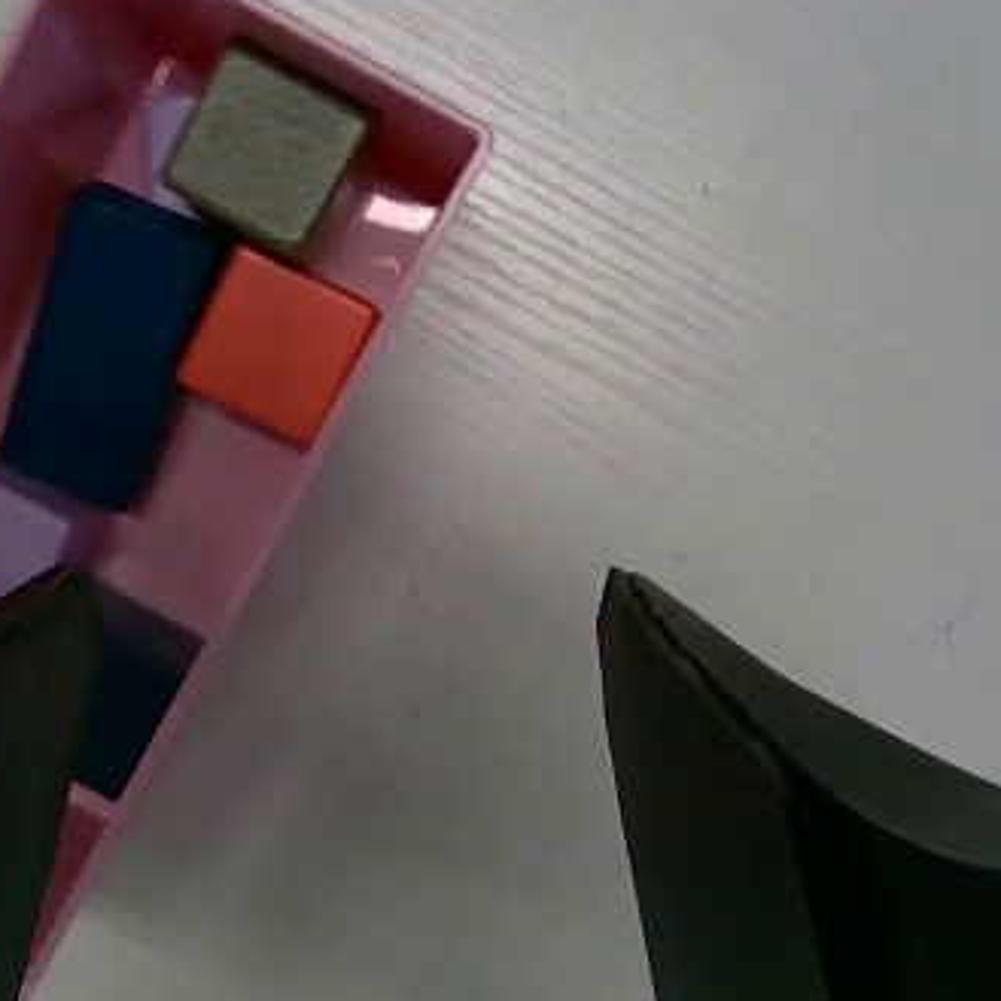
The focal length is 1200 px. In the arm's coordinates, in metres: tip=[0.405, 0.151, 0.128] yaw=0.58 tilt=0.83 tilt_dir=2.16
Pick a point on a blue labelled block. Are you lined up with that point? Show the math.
Blue labelled block: pixel (147, 655)
Going straight down, the gripper lands at: (373, 513)
Gap right in the picture ≈ -0.044 m
Gap up in the picture ≈ -0.026 m
Picture right, in the arm's axes = (cos(yaw), sin(yaw)) = (cos(0.58), sin(0.58)) = (0.836, 0.548)
Picture up, in the arm's axes = (-sin(yaw), cos(yaw)) = (-0.548, 0.836)
Move = gap right × picture right + gap up × picture up = -0.044 × (0.836, 0.548) + (-0.026) × (-0.548, 0.836) = (-0.023, -0.046) m
Target = tip + move = (0.405, 0.151) + (-0.023, -0.046) = (0.382, 0.105) m
Length of the move = √((-0.023)² + (-0.046)²) = 0.051 m
Lined up (within 0.02 m)? 0.051 ≥ 0.02, so no
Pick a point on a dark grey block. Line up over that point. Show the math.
Dark grey block: pixel (269, 144)
Going straight down, the gripper lands at: (373, 513)
Gap right in the picture ≈ -0.017 m
Gap up in the picture ≈ 0.070 m
Picture right, in the arm's axes = (cos(yaw), sin(yaw)) = (cos(0.58), sin(0.58)) = (0.836, 0.548)
Picture up, in the arm's axes = (-sin(yaw), cos(yaw)) = (-0.548, 0.836)
Move = gap right × picture right + gap up × picture up = -0.017 × (0.836, 0.548) + 0.070 × (-0.548, 0.836) = (-0.053, 0.049) m
Target = tip + move = (0.405, 0.151) + (-0.053, 0.049) = (0.352, 0.200) m
Length of the move = √((-0.053)² + 0.049²) = 0.072 m
Lined up already (within 0.02 m)? 0.072 ≥ 0.02, so no
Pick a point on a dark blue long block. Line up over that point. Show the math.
Dark blue long block: pixel (135, 269)
Going straight down, the gripper lands at: (373, 513)
Gap right in the picture ≈ -0.045 m
Gap up in the picture ≈ 0.050 m
Picture right, in the arm's axes = (cos(yaw), sin(yaw)) = (cos(0.58), sin(0.58)) = (0.836, 0.548)
Picture up, in the arm's axes = (-sin(yaw), cos(yaw)) = (-0.548, 0.836)
Move = gap right × picture right + gap up × picture up = -0.045 × (0.836, 0.548) + 0.050 × (-0.548, 0.836) = (-0.065, 0.017) m
Target = tip + move = (0.405, 0.151) + (-0.065, 0.017) = (0.340, 0.168) m
Length of the move = √((-0.065)² + 0.017²) = 0.067 m
Lined up already (within 0.02 m)? 0.067 ≥ 0.02, so no
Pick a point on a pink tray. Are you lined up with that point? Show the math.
Pink tray: pixel (129, 25)
Going straight down, the gripper lands at: (373, 513)
Gap right in the picture ≈ -0.045 m
Gap up in the picture ≈ 0.095 m
Picture right, in the arm's axes = (cos(yaw), sin(yaw)) = (cos(0.58), sin(0.58)) = (0.836, 0.548)
Picture up, in the arm's axes = (-sin(yaw), cos(yaw)) = (-0.548, 0.836)
Move = gap right × picture right + gap up × picture up = -0.045 × (0.836, 0.548) + 0.095 × (-0.548, 0.836) = (-0.090, 0.055) m
Target = tip + move = (0.405, 0.151) + (-0.090, 0.055) = (0.315, 0.206) m
Length of the move = √((-0.090)² + 0.055²) = 0.105 m
Lined up (within 0.02 m)? 0.105 ≥ 0.02, so no
